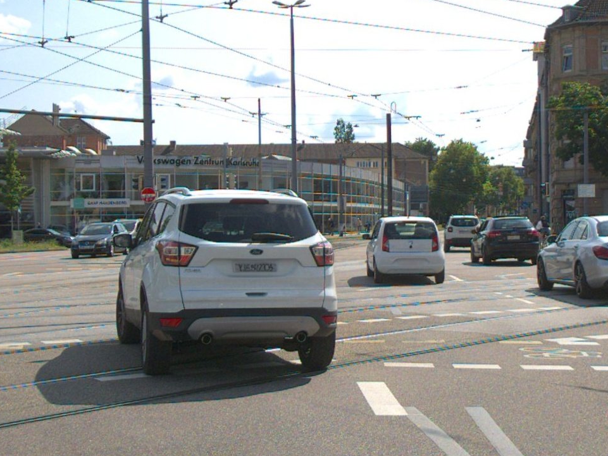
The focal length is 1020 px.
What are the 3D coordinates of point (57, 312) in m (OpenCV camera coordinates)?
(-4.01, 1.30, 16.70)

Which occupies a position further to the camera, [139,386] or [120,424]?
[139,386]

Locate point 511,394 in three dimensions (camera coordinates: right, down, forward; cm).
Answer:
(173, 133, 853)

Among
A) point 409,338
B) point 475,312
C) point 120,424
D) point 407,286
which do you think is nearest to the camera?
point 120,424

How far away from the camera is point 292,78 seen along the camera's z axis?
2494 inches

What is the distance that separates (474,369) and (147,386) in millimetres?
3189

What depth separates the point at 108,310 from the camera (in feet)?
55.6

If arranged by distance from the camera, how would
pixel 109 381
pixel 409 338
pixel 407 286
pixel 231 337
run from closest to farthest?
pixel 231 337
pixel 109 381
pixel 409 338
pixel 407 286

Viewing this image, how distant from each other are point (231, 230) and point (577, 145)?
213 feet

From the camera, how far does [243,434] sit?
696 centimetres

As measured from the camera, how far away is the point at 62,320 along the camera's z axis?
1521cm

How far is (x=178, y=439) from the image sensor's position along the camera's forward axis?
6931 mm

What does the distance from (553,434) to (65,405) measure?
371 cm

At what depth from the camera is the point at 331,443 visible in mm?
6848

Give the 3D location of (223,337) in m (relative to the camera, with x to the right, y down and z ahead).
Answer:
(-0.68, 0.88, 8.67)

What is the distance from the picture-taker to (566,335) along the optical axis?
12.5m

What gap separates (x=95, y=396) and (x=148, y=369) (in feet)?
4.59

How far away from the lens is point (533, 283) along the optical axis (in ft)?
72.5

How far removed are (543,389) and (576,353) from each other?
2.32m

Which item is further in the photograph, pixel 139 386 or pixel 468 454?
pixel 139 386

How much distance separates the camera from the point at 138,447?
6.63m

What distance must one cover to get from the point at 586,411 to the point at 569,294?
11.3m
